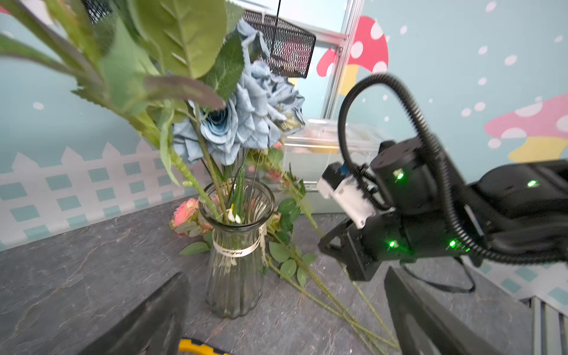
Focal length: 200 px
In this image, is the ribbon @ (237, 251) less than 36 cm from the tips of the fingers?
yep
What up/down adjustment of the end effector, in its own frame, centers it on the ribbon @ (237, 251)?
12.0 cm down
